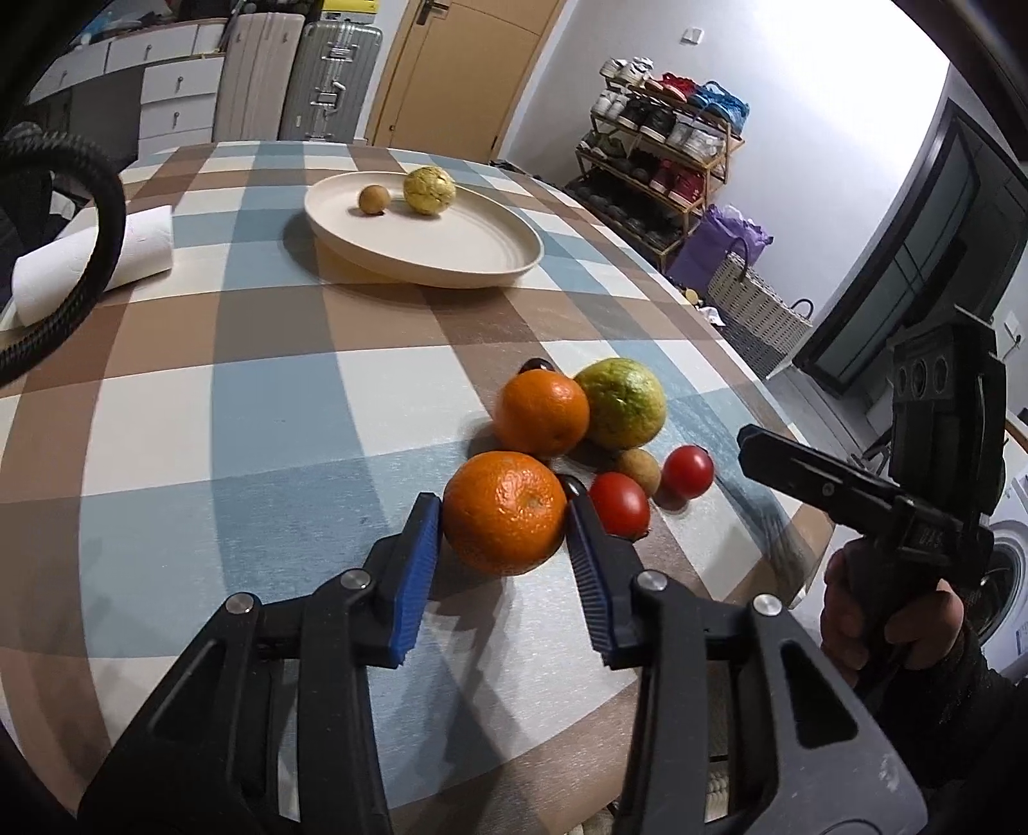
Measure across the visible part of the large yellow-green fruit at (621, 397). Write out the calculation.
Actual size ≈ 5.1 cm
Opposite edges: (614, 357), (631, 449)
Size in the image = sqrt((631 - 614)^2 + (449 - 357)^2) = 94 px
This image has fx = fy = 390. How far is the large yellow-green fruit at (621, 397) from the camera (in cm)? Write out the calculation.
Depth = focal length * actual size / size in the image = 390 * 5.1 / 94 = 21.2 cm
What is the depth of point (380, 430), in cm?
18.2
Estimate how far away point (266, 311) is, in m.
0.205
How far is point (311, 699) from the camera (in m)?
0.042
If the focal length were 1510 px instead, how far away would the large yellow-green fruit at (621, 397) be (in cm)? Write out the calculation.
Depth = focal length * actual size / size in the image = 1510 * 5.1 / 94 = 81.9 cm
